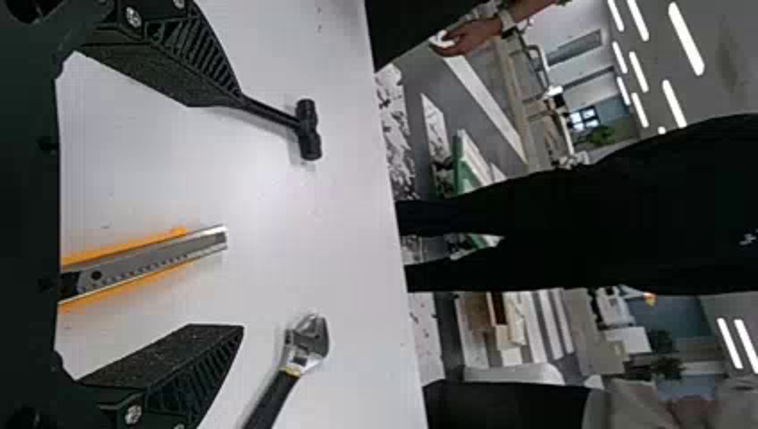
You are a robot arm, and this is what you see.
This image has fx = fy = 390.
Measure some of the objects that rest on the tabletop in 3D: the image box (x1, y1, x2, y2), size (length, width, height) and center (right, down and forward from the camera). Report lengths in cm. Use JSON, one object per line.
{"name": "orange utility knife", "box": [59, 225, 227, 309], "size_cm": [11.4, 2.4, 1.9], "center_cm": [-15.3, 2.9, 26.5]}

